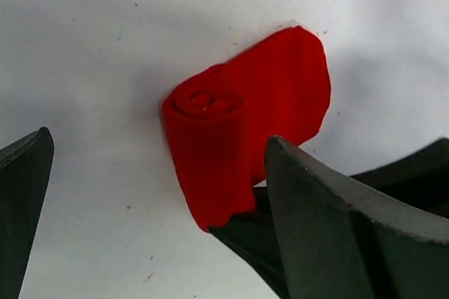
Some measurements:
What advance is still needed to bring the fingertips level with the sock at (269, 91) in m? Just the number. 0.071
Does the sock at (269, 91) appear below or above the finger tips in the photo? above
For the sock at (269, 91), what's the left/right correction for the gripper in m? right: 0.060
